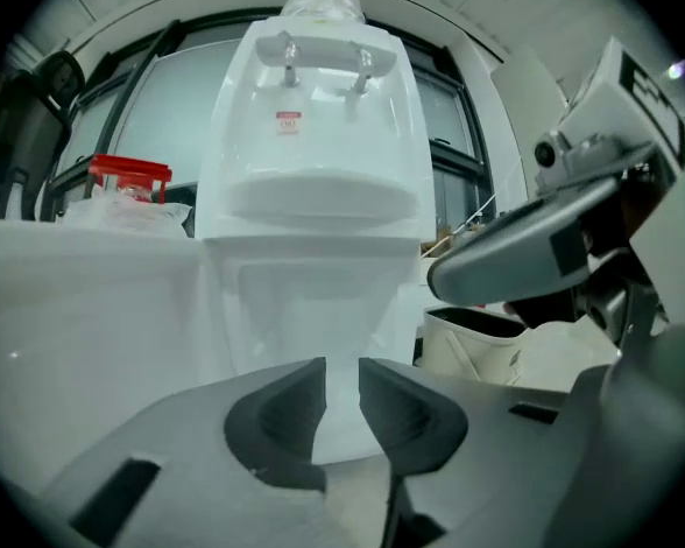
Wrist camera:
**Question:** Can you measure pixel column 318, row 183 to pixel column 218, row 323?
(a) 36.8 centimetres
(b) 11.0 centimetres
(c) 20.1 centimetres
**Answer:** (c)

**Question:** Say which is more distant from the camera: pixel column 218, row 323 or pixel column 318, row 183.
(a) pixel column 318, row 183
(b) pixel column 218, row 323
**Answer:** (b)

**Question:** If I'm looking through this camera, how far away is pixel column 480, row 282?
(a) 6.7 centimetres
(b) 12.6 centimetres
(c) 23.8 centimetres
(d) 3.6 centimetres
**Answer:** (a)

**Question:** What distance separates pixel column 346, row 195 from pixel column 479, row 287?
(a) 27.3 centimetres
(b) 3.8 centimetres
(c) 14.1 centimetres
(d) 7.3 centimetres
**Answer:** (c)

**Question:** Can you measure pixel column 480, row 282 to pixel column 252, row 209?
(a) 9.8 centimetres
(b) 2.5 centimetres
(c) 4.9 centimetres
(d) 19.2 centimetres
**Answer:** (d)

